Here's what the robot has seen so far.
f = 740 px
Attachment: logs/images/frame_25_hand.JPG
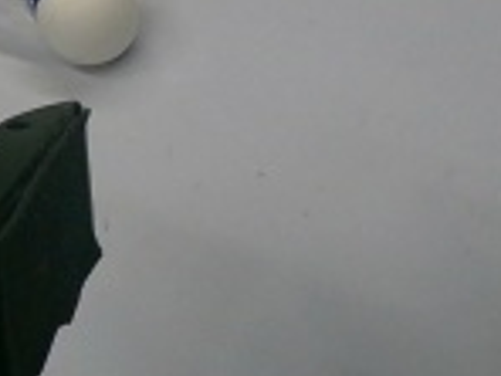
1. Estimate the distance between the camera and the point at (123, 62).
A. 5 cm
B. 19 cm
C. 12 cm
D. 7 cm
B.
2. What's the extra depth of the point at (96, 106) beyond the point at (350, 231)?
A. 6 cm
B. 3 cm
B.
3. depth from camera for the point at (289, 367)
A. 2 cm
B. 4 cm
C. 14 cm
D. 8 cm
C.
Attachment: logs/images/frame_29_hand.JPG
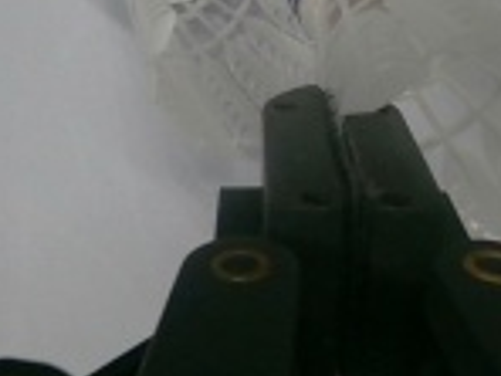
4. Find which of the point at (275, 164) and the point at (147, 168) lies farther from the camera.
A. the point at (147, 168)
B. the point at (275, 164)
A.
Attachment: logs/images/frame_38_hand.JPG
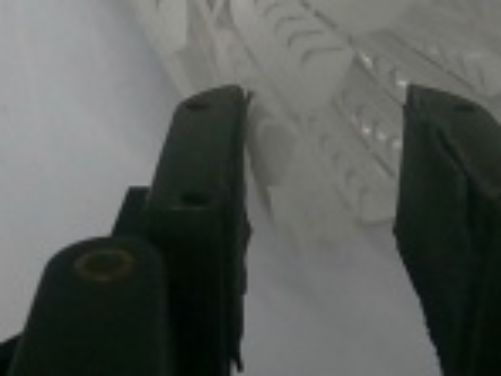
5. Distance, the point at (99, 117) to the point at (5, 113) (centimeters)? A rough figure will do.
2 cm
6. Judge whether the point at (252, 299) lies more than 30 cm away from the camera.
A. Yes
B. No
B.
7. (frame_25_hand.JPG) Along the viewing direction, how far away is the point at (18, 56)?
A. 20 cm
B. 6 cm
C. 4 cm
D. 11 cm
A.
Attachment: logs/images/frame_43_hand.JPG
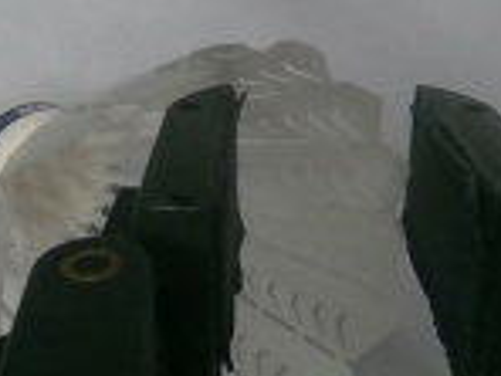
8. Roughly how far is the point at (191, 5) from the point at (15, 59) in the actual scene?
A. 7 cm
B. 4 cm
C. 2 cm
B.
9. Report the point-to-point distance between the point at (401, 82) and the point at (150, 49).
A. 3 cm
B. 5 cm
B.
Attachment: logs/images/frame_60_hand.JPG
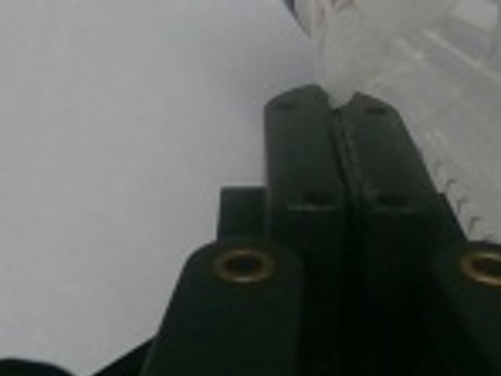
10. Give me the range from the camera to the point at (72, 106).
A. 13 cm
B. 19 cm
B.
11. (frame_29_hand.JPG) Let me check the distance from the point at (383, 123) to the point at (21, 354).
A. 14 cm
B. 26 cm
A.
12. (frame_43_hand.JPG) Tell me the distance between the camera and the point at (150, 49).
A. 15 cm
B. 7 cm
A.
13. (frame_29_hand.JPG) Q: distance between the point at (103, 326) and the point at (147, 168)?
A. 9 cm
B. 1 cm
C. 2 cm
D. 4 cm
D.
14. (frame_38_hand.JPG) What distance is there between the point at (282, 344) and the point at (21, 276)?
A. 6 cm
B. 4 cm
A.
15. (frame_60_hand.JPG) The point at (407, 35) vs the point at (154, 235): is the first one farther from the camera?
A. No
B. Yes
A.
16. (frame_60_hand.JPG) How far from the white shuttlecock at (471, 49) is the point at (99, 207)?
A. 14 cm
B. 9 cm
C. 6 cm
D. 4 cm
B.
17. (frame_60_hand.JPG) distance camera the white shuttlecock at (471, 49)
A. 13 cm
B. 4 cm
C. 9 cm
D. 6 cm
A.
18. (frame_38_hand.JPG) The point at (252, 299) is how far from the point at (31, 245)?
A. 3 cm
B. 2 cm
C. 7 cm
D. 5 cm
D.
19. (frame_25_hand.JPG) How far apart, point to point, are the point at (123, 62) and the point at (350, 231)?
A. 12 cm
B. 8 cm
B.
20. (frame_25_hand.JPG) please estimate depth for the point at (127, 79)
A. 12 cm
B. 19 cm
B.
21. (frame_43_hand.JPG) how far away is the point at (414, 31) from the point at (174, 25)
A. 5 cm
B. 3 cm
A.
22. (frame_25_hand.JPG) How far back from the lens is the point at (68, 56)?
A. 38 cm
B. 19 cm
B.
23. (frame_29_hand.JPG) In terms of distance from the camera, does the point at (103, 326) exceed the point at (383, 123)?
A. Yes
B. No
A.
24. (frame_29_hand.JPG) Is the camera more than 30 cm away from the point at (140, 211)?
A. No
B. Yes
A.
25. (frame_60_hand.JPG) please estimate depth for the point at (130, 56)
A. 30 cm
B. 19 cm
B.
